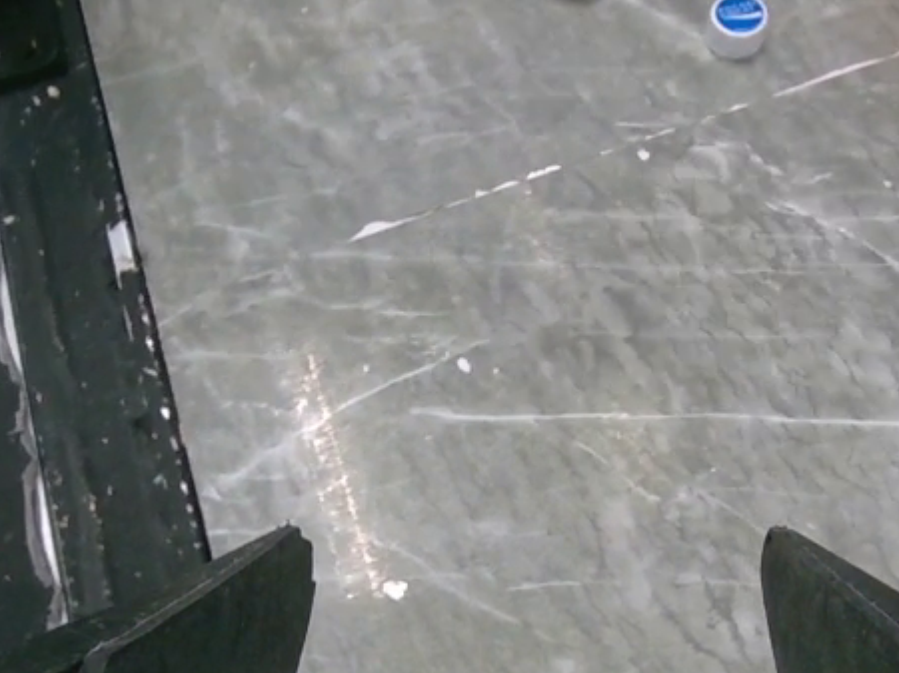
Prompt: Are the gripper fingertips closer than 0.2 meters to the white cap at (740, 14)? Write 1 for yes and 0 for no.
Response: 0

